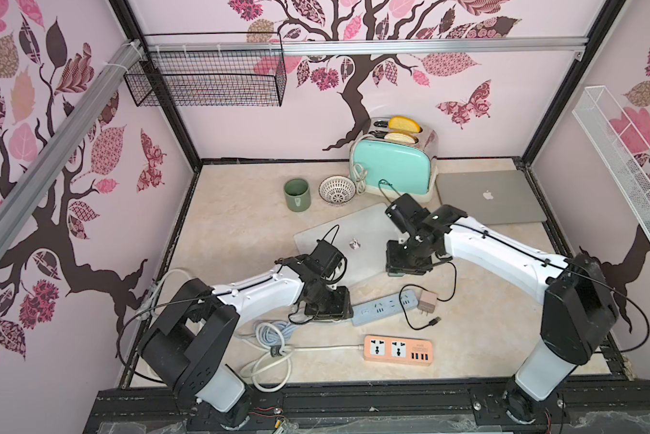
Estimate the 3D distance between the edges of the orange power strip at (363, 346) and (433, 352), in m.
0.16
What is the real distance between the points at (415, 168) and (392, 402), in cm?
59.5
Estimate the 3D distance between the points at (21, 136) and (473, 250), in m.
0.80
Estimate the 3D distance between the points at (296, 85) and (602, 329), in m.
0.93
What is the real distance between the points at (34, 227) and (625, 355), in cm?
131.5
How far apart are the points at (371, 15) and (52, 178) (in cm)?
78.2
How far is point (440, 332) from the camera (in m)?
0.86
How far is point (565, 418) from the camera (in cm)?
73.2
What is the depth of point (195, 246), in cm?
101.3
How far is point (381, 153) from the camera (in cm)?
102.7
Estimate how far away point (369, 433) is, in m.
0.73
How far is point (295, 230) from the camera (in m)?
1.06
